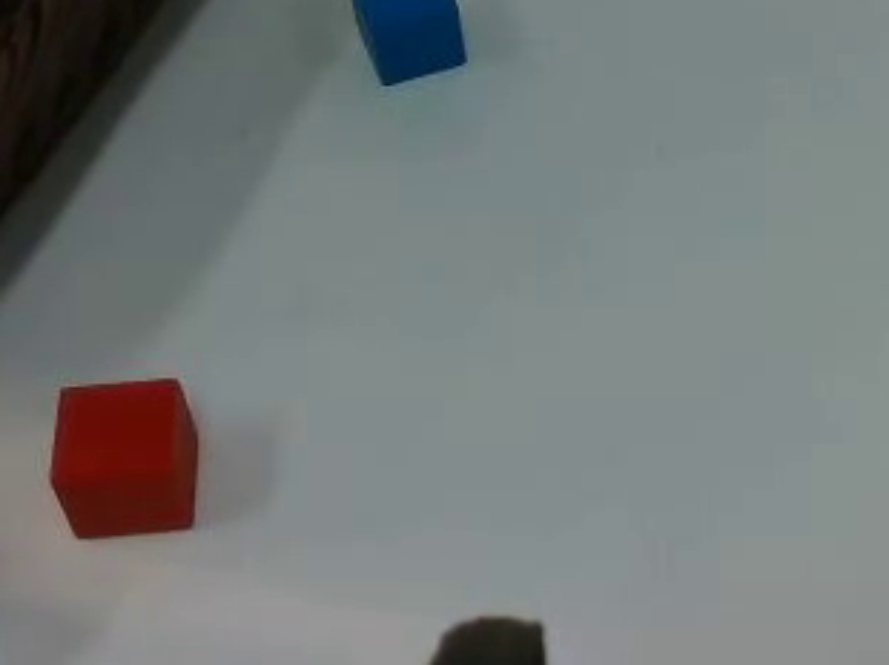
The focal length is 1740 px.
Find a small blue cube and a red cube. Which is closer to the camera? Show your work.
Small blue cube: pixel (408, 12), depth ≈ 53.5 cm
Red cube: pixel (124, 460), depth ≈ 42.8 cm
Depths: 42.8 < 53.5
Closer: red cube
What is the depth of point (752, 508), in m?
0.45
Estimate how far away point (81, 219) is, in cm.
51.9
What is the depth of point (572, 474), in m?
0.46
